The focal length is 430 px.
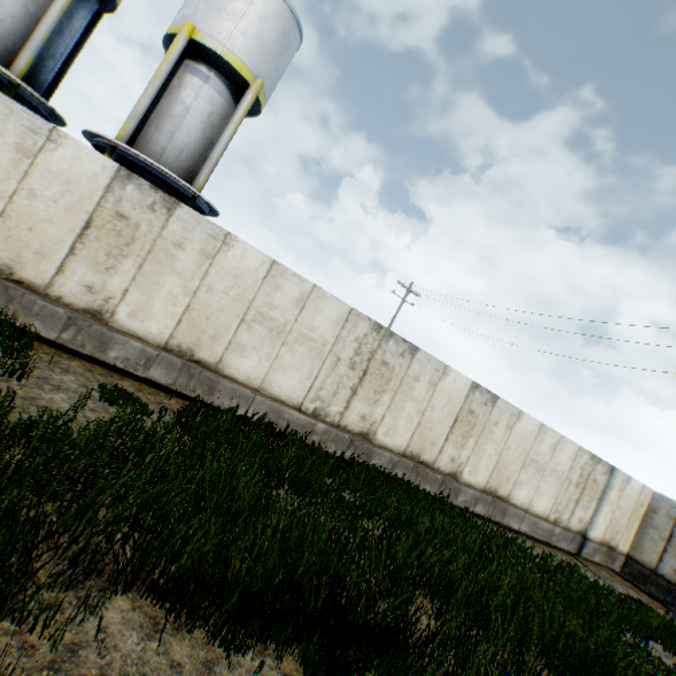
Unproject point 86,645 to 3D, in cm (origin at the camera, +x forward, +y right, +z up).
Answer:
(305, -171, -207)

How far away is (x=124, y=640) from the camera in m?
3.24

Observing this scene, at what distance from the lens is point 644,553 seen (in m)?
18.5

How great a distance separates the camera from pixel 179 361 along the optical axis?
9.41 meters

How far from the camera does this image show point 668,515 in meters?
18.3

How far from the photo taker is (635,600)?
14799 millimetres

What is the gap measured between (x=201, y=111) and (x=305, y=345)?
9.43 metres

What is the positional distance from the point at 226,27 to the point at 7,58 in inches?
259

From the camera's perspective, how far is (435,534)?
27.9 ft

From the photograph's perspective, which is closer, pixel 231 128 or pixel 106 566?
pixel 106 566

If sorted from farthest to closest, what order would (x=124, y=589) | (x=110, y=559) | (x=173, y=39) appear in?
(x=173, y=39) > (x=110, y=559) > (x=124, y=589)

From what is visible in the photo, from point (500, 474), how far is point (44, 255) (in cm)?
1421

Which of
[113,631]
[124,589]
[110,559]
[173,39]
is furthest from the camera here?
[173,39]

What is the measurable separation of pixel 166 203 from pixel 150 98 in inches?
281

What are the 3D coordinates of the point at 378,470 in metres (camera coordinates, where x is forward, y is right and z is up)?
(12.04, 1.10, -3.54)

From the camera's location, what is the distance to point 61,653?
2898 millimetres

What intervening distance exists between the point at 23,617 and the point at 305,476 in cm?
545

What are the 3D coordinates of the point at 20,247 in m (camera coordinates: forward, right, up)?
(7.76, -5.93, 1.71)

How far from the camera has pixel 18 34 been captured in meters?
11.7

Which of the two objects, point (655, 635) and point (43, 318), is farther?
point (655, 635)

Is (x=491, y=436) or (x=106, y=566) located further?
(x=491, y=436)

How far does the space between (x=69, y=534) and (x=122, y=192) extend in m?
6.71

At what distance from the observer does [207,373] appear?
9.74 metres
